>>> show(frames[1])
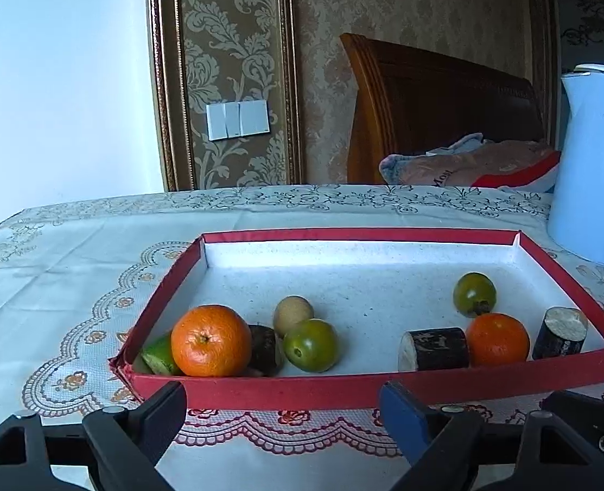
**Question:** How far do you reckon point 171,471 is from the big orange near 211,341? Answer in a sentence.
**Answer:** It comes to 7.1cm.

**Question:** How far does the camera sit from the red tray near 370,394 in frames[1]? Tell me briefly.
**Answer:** Maybe 20.4cm.

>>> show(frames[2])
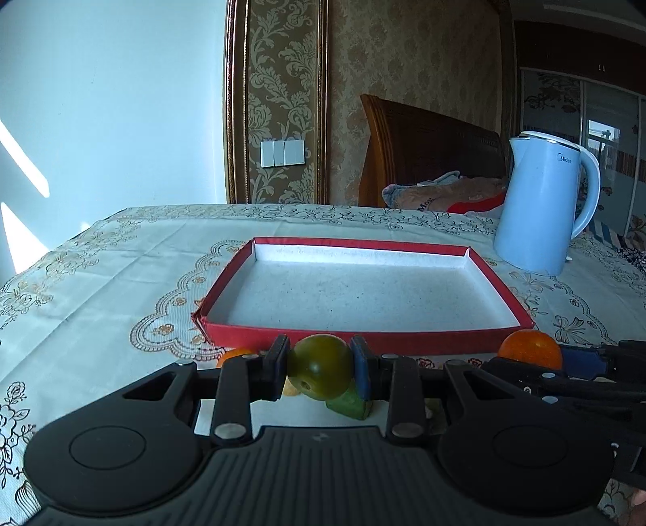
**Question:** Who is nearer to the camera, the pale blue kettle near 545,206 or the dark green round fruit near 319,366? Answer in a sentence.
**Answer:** The dark green round fruit sits closer.

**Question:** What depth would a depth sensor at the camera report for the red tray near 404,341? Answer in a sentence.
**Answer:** I'd estimate 24.5cm.

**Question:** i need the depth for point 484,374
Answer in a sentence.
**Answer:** It's roughly 8.2cm from the lens.

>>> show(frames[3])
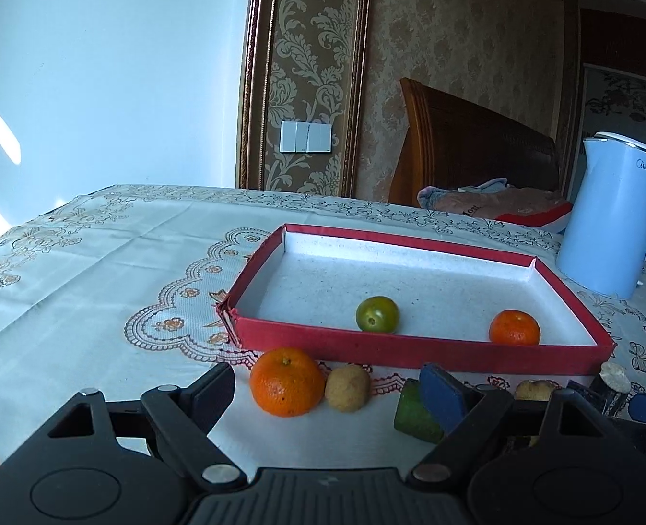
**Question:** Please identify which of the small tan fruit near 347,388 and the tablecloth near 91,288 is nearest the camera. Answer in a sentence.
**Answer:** The small tan fruit is in front.

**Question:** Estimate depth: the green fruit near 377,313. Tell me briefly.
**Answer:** Estimated at 26.4cm.

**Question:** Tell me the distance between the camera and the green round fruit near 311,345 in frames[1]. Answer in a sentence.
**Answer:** It's roughly 23.0cm from the lens.

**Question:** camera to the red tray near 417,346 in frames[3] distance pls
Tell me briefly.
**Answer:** Maybe 23.2cm.

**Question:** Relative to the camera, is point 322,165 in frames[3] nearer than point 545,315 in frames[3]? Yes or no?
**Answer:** no

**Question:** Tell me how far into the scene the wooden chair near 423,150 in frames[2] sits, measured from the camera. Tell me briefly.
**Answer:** Maybe 141.0cm.

